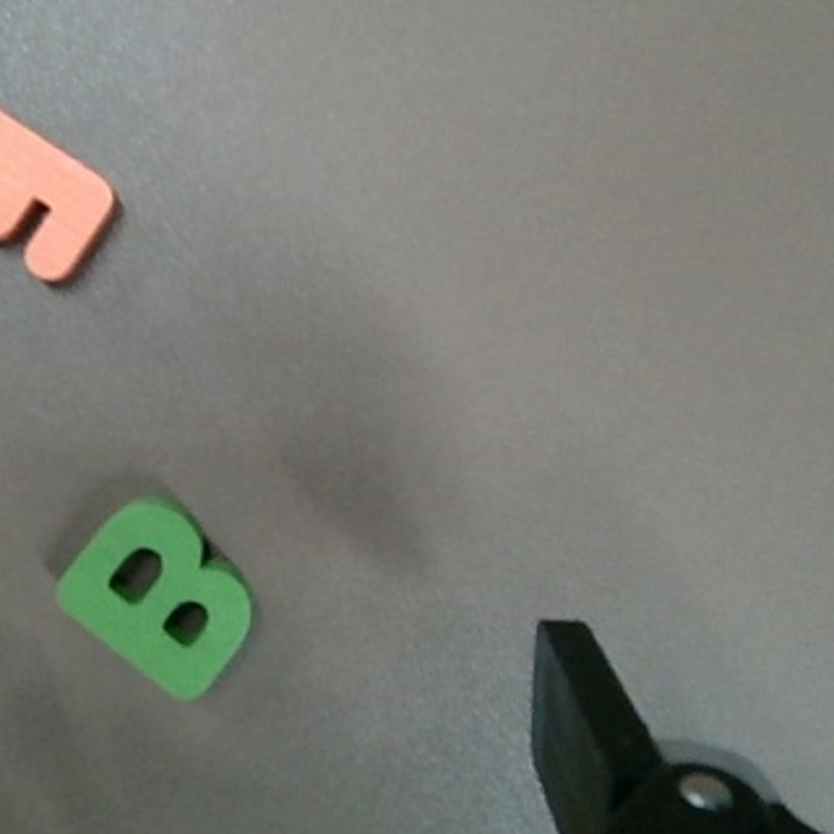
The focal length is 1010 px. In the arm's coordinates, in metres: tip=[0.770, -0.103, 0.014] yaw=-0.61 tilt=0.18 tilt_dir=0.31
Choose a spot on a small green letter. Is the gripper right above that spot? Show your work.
Small green letter: pixel (175, 626)
Spot straight below the gripper: (237, 649)
Offset right in the picture ≈ -0.010 m
Offset up in the picture ≈ 0.003 m
Picture right, in the arm's axes = (cos(yaw), sin(yaw)) = (cos(-0.61), sin(-0.61)) = (0.820, -0.573)
Picture up, in the arm's axes = (-sin(yaw), cos(yaw)) = (0.573, 0.820)
Move = offset right · picture right + offset up · picture up = -0.010 · (0.820, -0.573) + 0.003 · (0.573, 0.820) = (-0.006, 0.008) m
Goal = tip + move = (0.770, -0.103) + (-0.006, 0.008) = (0.764, -0.095) m
Length of the move = √((-0.006)² + 0.008²) = 0.010 m
Lined up (within 0.02 m)? 0.010 < 0.02, so yes
